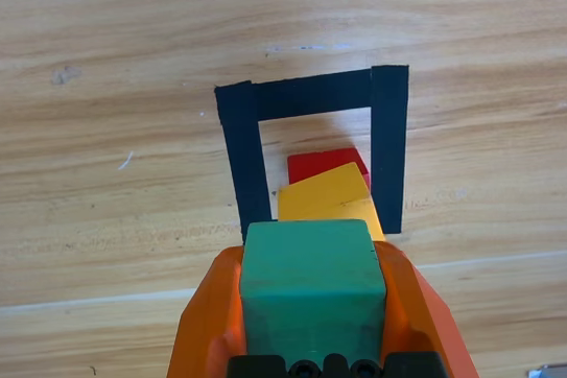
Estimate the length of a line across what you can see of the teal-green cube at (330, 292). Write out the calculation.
Actual size ≈ 3.9 cm
Edges: (241, 295), (385, 291)
Apparent size = √((385 − 241)² + (295 − 291)²) = 144 px
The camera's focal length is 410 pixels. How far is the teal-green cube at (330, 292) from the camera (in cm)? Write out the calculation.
Depth = focal length × actual size ÷ apparent size = 410 × 3.9 ÷ 144 = 11.1 cm
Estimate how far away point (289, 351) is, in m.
0.12
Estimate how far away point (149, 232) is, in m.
0.26
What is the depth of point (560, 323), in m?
0.31
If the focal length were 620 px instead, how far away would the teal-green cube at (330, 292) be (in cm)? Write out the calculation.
Depth = focal length × actual size ÷ apparent size = 620 × 3.9 ÷ 144 = 16.8 cm
